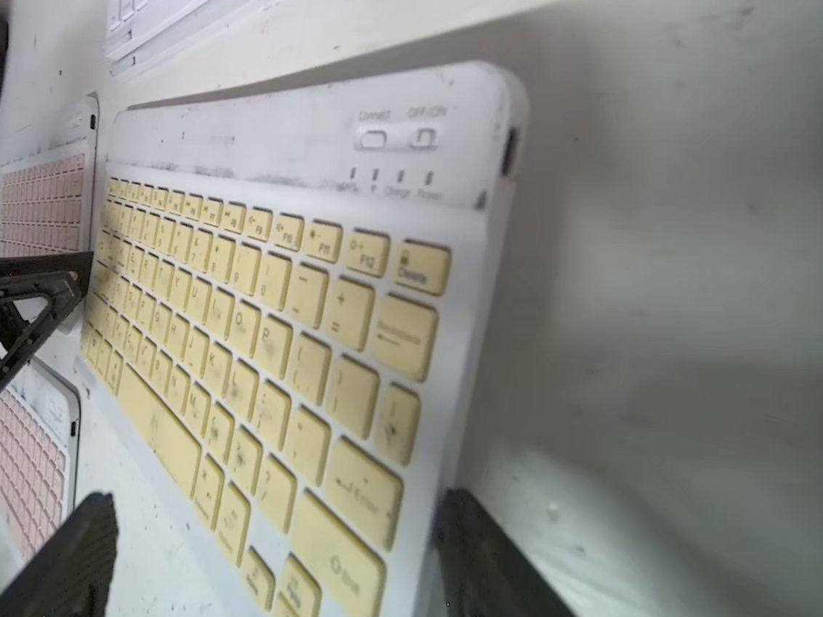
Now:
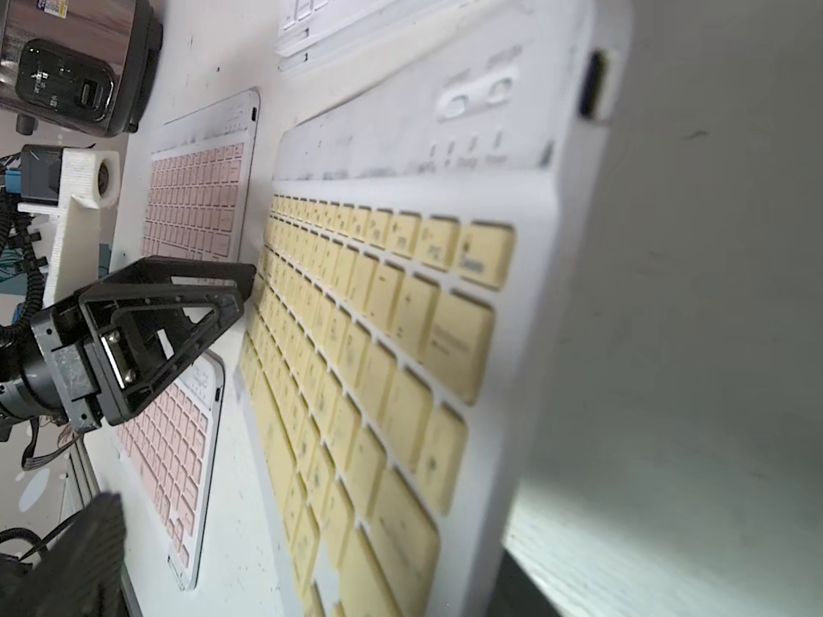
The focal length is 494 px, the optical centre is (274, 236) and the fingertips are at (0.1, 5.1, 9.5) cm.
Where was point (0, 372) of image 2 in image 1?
out of view
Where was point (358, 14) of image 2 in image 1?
[175, 15]
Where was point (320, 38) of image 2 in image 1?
[143, 41]
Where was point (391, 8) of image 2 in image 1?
[204, 10]
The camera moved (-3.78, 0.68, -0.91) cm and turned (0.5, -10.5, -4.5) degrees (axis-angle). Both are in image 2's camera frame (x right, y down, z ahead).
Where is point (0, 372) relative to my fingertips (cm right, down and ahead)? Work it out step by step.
Match in image 1: out of view, so can't triangulate
Depth by eye ~ 28.0 cm
Right of the camera ~ -15.5 cm
Down from the camera ~ 7.2 cm
Offset = (right, down, depth) - fingertips = (-15.5, 7.2, 28.0) - (0.1, 5.1, 9.5) = (-15.6, 2.1, 18.5) cm
Between the fingers? no
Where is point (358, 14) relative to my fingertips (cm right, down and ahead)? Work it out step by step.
Match in image 1: (175, 15)
Lens distortion: small
Without the rotation = (175, 15) rotated by (-0.5, 10.5, 4.5) degrees = (284, 20)
Parallax in x = 284 - 358 = -74 px
Pixels from centre = 284 - 274 = 10 px
Depth = (focal length * move right - pixels from centre * move ahead) / parallax = (494 * (-3.78) - 10 * (-0.91)) / (-74) = (-1867.32 - (-9.1)) / (-74) = -1858.22 / (-74) = 25.1 cm
Right of the camera ~ 4.3 cm
Down from the camera ~ -10.5 cm
Offset = (right, down, depth) - fingertips = (4.3, -10.5, 25.1) - (0.1, 5.1, 9.5) = (4.2, -15.6, 15.6) cm
Between the fingers? no
